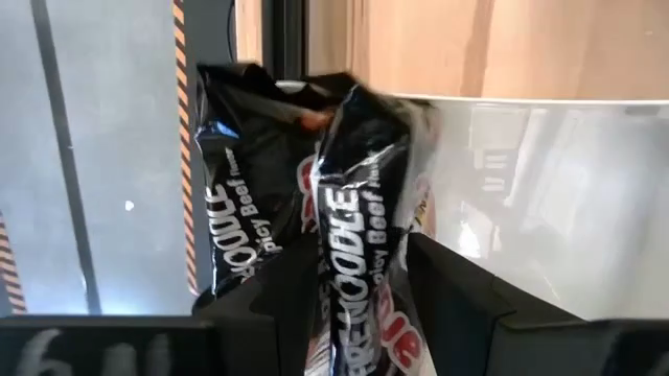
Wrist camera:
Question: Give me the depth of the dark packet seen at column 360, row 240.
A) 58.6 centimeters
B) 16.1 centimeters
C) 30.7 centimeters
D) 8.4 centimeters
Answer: D

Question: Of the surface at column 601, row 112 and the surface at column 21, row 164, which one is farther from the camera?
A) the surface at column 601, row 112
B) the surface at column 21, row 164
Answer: B

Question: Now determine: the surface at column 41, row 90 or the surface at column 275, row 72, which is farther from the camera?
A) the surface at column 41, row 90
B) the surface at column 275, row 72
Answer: A

